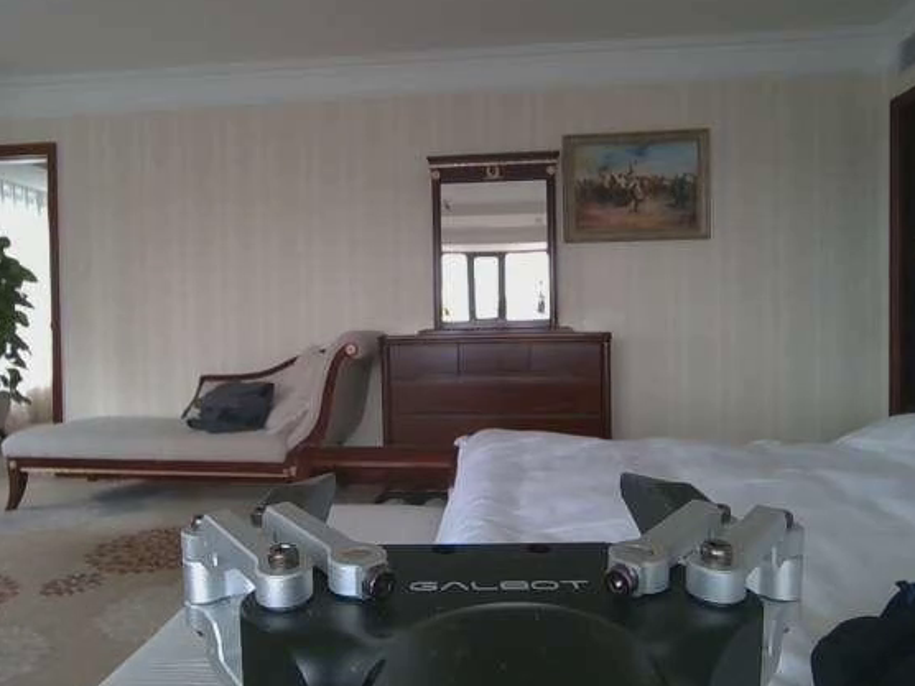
- Planning a pinch grasp on the black fabric at pixel (237, 405): how wide is it (cm)? No need to be exact. Spell it out.
- Twenty-six centimetres
